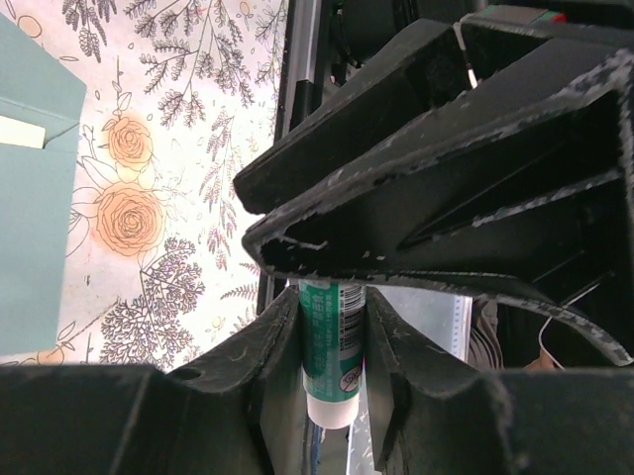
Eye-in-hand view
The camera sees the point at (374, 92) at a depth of 11.5 centimetres.
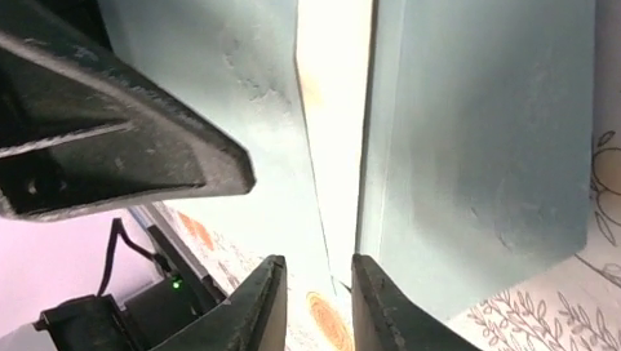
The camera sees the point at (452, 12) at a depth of 11.3 centimetres.
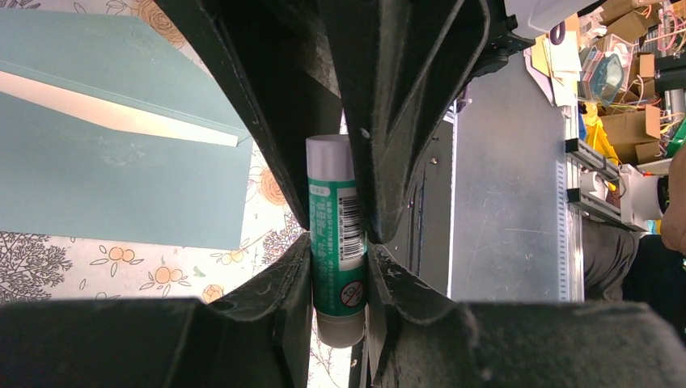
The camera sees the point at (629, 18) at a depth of 259.5 centimetres.
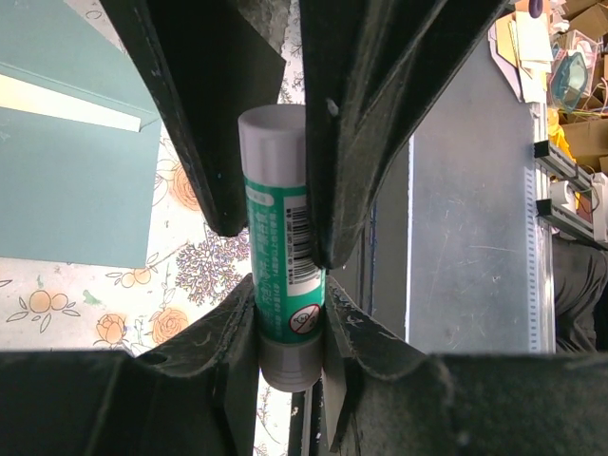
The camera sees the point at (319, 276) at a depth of 10.4 centimetres.
